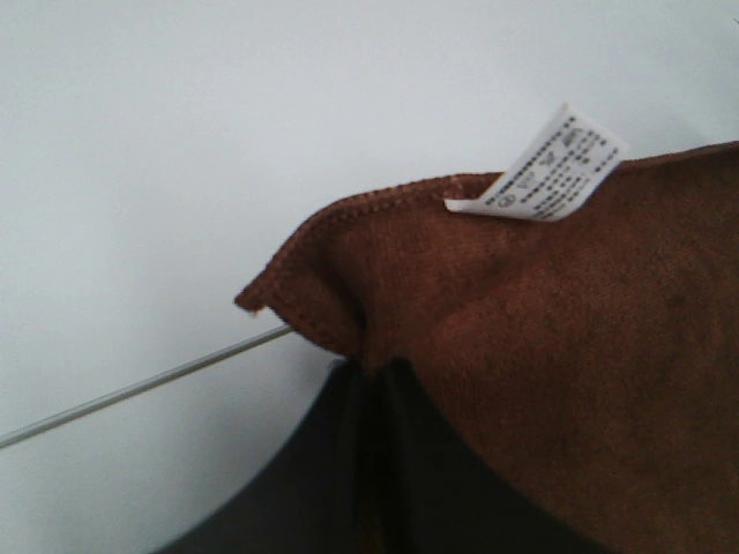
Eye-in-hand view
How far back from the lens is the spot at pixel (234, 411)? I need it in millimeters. about 213 millimeters
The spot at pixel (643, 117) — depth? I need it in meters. about 0.329 meters
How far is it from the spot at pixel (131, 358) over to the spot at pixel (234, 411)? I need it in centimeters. about 4.5 centimeters
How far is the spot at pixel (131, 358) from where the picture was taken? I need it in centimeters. about 21.8 centimeters
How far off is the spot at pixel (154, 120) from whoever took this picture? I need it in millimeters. about 281 millimeters
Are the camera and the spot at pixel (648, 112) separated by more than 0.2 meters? yes
